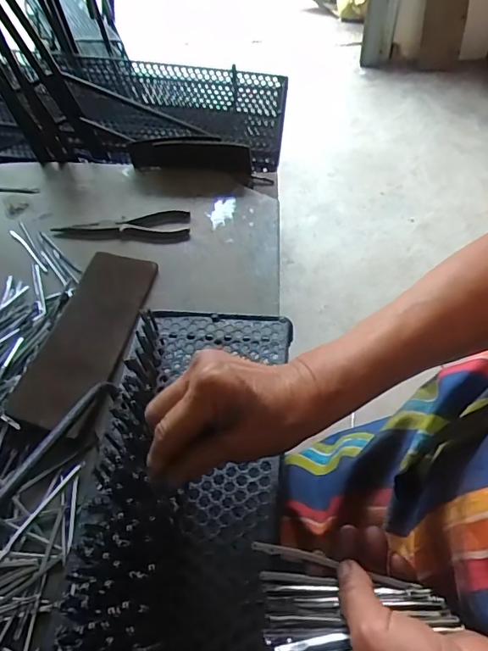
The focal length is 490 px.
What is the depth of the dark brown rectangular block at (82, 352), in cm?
55.2
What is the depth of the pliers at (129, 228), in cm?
67.6
